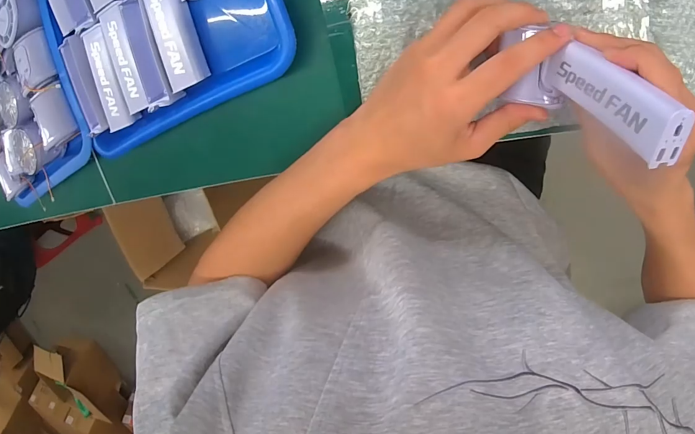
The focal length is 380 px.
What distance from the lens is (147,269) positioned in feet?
2.969

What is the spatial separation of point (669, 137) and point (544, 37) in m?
0.093

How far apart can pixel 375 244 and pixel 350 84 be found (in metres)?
0.128

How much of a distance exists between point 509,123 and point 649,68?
102mm

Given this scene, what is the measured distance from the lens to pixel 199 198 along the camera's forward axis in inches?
42.26

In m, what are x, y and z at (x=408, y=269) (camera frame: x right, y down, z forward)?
(0.041, 0.037, 0.260)

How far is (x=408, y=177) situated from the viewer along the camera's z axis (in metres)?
0.370

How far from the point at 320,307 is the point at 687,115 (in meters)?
0.260

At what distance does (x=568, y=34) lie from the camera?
178 mm

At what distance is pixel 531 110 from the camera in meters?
0.219

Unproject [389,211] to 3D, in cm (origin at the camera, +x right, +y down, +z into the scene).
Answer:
(4.0, -0.5, 36.4)

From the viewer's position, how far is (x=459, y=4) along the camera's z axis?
198 mm

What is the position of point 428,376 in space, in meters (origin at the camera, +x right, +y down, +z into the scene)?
(0.040, 0.087, 0.192)

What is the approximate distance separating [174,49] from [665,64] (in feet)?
1.133

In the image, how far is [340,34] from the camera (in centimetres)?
26.8

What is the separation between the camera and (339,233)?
372 millimetres

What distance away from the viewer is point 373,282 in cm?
28.7
